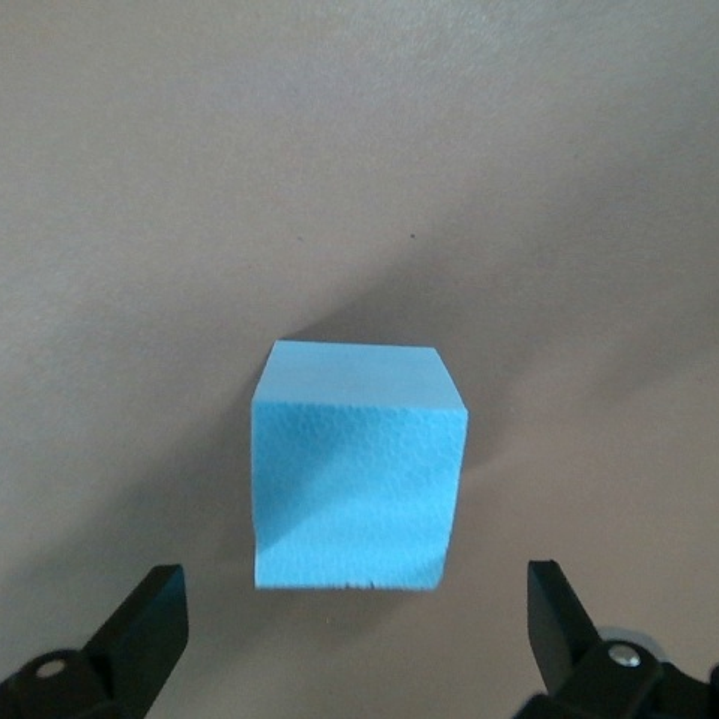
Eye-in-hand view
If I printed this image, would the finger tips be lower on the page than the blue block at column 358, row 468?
Yes.
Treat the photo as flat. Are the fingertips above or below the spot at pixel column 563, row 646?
In the photo, the fingertips are above the spot at pixel column 563, row 646.
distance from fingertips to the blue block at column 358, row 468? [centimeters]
The blue block at column 358, row 468 sits 3.2 centimeters from the gripper's fingertips.
